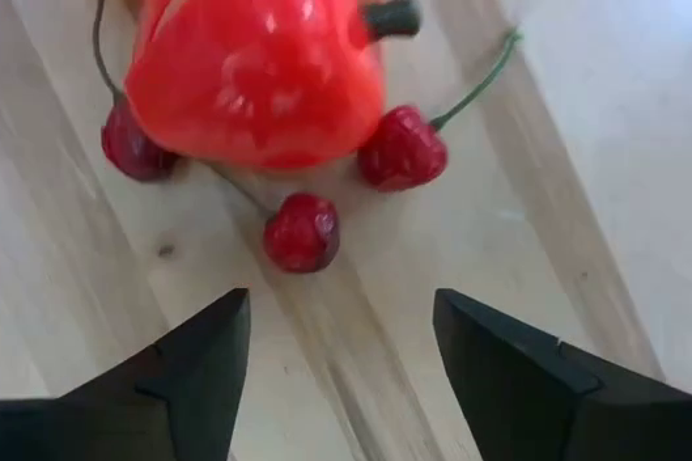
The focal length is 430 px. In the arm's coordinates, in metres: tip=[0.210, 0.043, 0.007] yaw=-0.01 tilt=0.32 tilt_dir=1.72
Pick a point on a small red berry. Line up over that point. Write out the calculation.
Small red berry: pixel (134, 152)
Spot straight below the gripper: (351, 290)
Gap right in the image ≈ -0.059 m
Gap up in the image ≈ 0.039 m
Image right, in the arm's axes = (cos(yaw), sin(yaw)) = (cos(-0.01), sin(-0.01)) = (1.000, -0.010)
Image up, in the arm's axes = (-sin(yaw), cos(yaw)) = (0.010, 1.000)
Move = gap right * image right + gap up * image up = -0.059 * (1.000, -0.010) + 0.039 * (0.010, 1.000) = (-0.059, 0.040) m
New position = tip + move = (0.210, 0.043) + (-0.059, 0.040) = (0.151, 0.083) m
Distance to move = sqrt((-0.059)^2 + 0.040^2) = 0.071 m
Lined up already (within 0.02 m)? 0.071 >= 0.02, so no
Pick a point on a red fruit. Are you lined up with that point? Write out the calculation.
Red fruit: pixel (302, 229)
Spot straight below the gripper: (351, 290)
Gap right in the image ≈ -0.014 m
Gap up in the image ≈ 0.019 m
Image right, in the arm's axes = (cos(yaw), sin(yaw)) = (cos(-0.01), sin(-0.01)) = (1.000, -0.010)
Image up, in the arm's axes = (-sin(yaw), cos(yaw)) = (0.010, 1.000)
Move = gap right * image right + gap up * image up = -0.014 * (1.000, -0.010) + 0.019 * (0.010, 1.000) = (-0.014, 0.019) m
New position = tip + move = (0.210, 0.043) + (-0.014, 0.019) = (0.196, 0.062) m
Distance to move = sqrt((-0.014)^2 + 0.019^2) = 0.024 m
Lined up (within 0.02 m)? 0.024 >= 0.02, so no
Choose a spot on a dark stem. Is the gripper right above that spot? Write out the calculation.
Dark stem: pixel (514, 37)
Spot straight below the gripper: (351, 290)
Gap right in the image ≈ 0.048 m
Gap up in the image ≈ 0.076 m
Image right, in the arm's axes = (cos(yaw), sin(yaw)) = (cos(-0.01), sin(-0.01)) = (1.000, -0.010)
Image up, in the arm's axes = (-sin(yaw), cos(yaw)) = (0.010, 1.000)
Move = gap right * image right + gap up * image up = 0.048 * (1.000, -0.010) + 0.076 * (0.010, 1.000) = (0.049, 0.076) m
New position = tip + move = (0.210, 0.043) + (0.049, 0.076) = (0.259, 0.119) m
Distance to move = sqrt(0.049^2 + 0.076^2) = 0.090 m
Lined up (within 0.02 m)? 0.090 >= 0.02, so no
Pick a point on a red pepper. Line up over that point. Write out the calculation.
Red pepper: pixel (255, 89)
Spot straight below the gripper: (351, 290)
Gap right in the image ≈ -0.020 m
Gap up in the image ≈ 0.047 m
Image right, in the arm's axes = (cos(yaw), sin(yaw)) = (cos(-0.01), sin(-0.01)) = (1.000, -0.010)
Image up, in the arm's axes = (-sin(yaw), cos(yaw)) = (0.010, 1.000)
Move = gap right * image right + gap up * image up = -0.020 * (1.000, -0.010) + 0.047 * (0.010, 1.000) = (-0.020, 0.047) m
New position = tip + move = (0.210, 0.043) + (-0.020, 0.047) = (0.190, 0.090) m
Distance to move = sqrt((-0.020)^2 + 0.047^2) = 0.051 m
Lined up already (within 0.02 m)? 0.051 >= 0.02, so no
